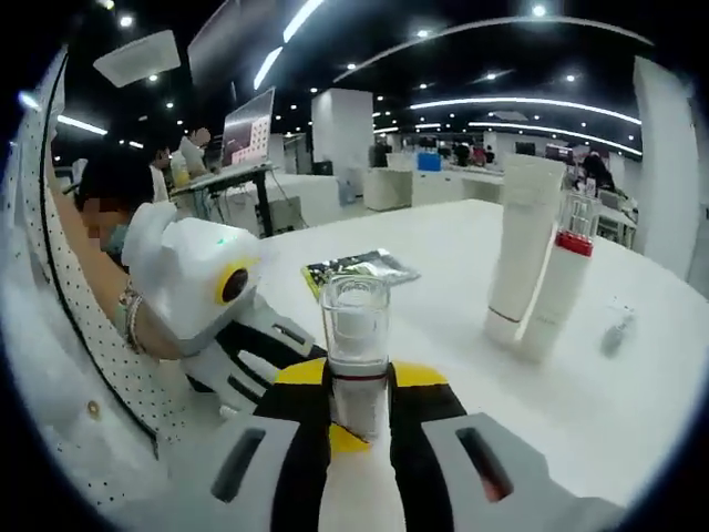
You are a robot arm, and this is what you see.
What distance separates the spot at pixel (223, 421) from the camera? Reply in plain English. The z-distance from the camera to the spot at pixel (223, 421) is 5.5 inches.
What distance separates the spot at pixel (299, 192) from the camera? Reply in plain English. The z-distance from the camera to the spot at pixel (299, 192) is 77.2 inches.
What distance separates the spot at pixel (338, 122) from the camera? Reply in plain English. The z-distance from the camera to the spot at pixel (338, 122) is 168.1 inches.
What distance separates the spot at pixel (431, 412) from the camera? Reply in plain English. The z-distance from the camera to the spot at pixel (431, 412) is 2.6 inches.
